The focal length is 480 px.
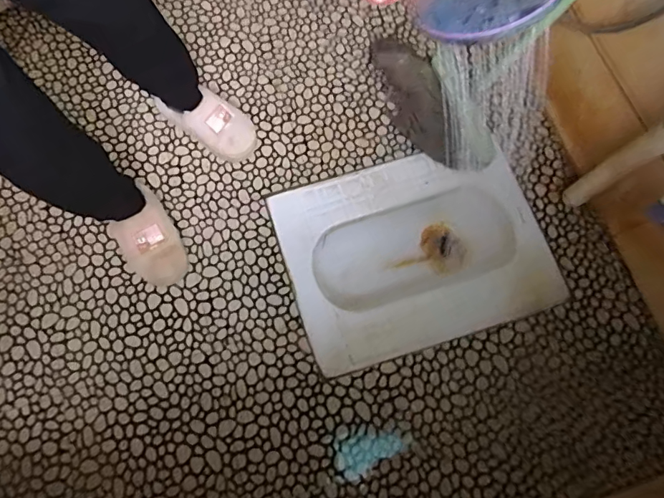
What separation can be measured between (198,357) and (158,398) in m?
0.106

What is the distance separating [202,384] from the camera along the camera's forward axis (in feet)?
3.160

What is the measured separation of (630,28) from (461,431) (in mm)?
824

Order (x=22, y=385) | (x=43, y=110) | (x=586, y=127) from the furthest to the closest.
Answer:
(x=586, y=127) → (x=22, y=385) → (x=43, y=110)

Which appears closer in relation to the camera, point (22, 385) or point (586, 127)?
point (22, 385)

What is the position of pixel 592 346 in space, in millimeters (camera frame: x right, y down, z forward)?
(542, 200, 1055)

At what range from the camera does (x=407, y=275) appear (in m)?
1.178

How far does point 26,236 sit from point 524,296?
109.5 centimetres

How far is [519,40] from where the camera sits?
1.078 m

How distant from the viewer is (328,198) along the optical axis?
3.580ft

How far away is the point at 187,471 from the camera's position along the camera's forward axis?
0.923 m

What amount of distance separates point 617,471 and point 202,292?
0.888m

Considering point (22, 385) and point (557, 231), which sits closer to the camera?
point (22, 385)

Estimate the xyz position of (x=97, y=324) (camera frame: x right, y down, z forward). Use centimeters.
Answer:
(-48.6, 15.6, 97.4)

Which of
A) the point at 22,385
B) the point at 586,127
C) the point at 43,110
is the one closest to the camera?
the point at 43,110

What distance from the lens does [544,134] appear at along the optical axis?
45.18 inches

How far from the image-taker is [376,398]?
3.253 feet

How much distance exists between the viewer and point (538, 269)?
1.091 metres

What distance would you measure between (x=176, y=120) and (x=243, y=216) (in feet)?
0.957

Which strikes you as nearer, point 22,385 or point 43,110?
point 43,110

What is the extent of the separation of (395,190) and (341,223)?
0.153 metres

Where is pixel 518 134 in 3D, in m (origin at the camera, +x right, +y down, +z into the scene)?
(0.459, -0.286, 1.190)

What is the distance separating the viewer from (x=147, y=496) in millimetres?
904
